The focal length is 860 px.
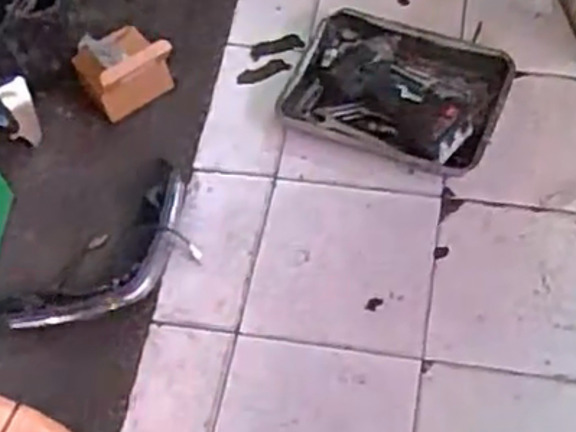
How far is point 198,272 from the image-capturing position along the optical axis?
144.4cm

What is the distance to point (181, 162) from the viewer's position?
1558 mm

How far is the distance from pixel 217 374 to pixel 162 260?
20.4 cm

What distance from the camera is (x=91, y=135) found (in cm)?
162.5

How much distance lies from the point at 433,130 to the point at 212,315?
0.486m

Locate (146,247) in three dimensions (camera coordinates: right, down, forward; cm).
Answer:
(-22.7, 5.0, 140.7)

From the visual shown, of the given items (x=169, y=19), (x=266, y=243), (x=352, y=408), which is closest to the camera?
(x=352, y=408)

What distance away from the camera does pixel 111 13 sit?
6.103ft

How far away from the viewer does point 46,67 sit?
161.1cm

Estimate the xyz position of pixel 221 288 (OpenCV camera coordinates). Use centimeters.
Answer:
(-10.8, 11.8, 142.9)

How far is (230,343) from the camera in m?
1.392

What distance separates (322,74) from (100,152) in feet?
1.430

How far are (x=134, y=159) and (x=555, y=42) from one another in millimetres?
825

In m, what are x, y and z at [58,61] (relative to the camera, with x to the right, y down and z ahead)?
(-0.420, -0.284, 1.589)

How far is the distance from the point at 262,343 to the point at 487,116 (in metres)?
0.557

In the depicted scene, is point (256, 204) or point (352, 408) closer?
point (352, 408)

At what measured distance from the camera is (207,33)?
1.785 m

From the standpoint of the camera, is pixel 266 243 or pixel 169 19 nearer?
pixel 266 243

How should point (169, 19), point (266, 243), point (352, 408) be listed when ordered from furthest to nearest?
point (169, 19)
point (266, 243)
point (352, 408)

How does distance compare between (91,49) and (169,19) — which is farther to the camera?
(169,19)

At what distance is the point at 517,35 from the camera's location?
5.350ft

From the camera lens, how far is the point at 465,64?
1.541 metres

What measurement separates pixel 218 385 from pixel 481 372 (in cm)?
41.1
